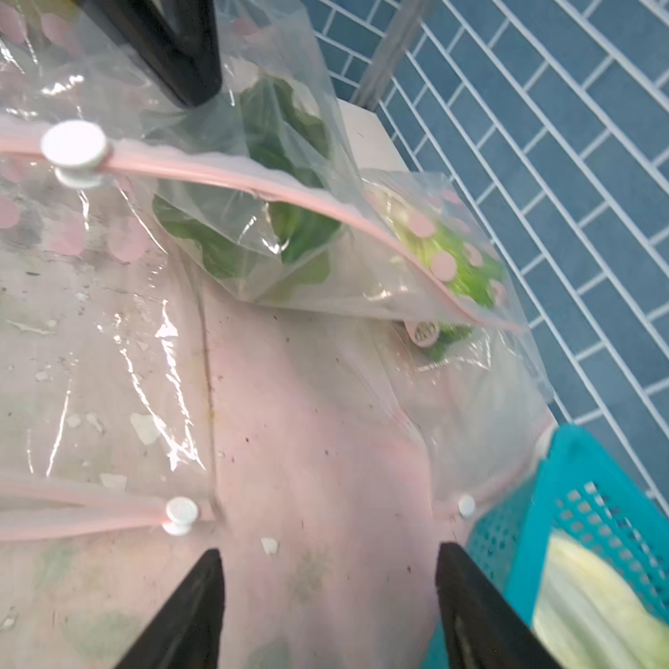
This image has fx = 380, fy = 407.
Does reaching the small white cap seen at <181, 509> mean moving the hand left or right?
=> I'm going with left.
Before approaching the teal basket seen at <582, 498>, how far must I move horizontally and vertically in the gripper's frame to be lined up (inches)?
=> Go 7.5 inches to the right and 5.1 inches down.
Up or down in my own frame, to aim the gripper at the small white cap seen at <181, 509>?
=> Shift down.
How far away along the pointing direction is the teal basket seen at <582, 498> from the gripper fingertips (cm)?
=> It's 14.0 centimeters.
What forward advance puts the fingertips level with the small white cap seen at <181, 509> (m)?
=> The small white cap seen at <181, 509>: 0.090 meters.
